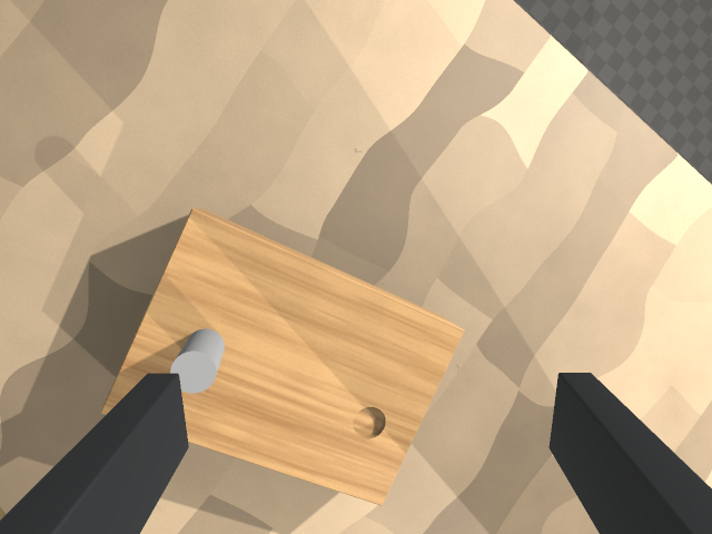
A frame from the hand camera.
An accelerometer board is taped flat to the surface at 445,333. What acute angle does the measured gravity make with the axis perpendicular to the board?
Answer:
0°.
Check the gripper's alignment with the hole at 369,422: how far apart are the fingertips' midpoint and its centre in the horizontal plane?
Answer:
4.8 cm.
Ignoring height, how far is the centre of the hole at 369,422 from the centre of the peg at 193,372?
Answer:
7.3 cm.
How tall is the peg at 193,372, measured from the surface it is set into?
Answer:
2.8 cm.
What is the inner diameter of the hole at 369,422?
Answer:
1.4 cm.
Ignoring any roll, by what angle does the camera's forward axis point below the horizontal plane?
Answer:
77°.
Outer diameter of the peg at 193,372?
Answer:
1.4 cm.
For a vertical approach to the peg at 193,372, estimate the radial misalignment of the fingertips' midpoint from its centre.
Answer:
4.5 cm.
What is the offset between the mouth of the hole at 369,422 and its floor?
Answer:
0.3 cm.
